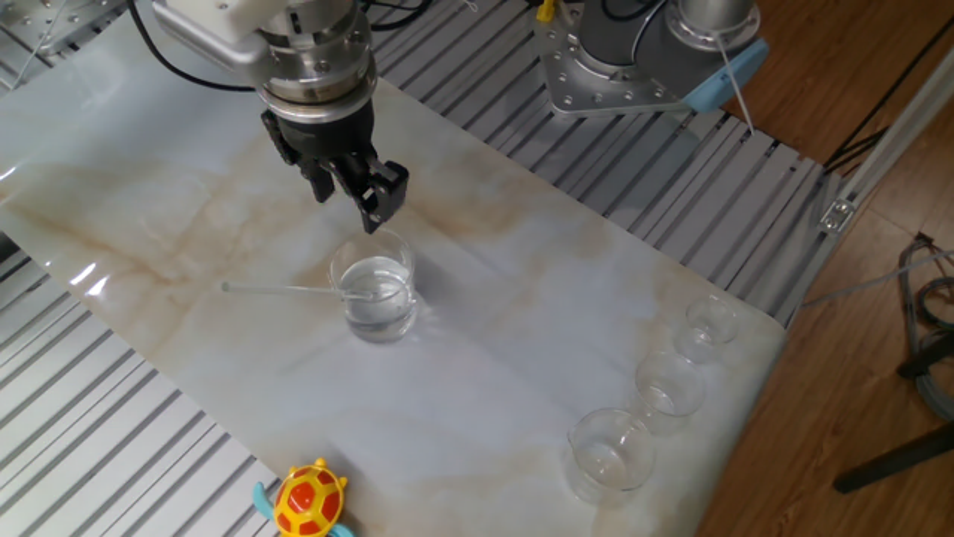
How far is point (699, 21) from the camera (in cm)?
81.1
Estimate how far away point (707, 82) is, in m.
0.87
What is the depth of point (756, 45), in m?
0.85
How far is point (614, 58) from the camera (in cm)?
98.3
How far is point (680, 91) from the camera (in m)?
0.90
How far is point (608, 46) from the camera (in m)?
0.97
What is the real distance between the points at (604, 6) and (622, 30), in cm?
4.0
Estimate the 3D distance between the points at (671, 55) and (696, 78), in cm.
4.3
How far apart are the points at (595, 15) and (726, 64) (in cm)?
20.0
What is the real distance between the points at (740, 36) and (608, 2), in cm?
18.3
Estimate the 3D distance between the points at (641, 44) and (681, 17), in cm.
8.6
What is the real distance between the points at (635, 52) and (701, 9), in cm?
13.9
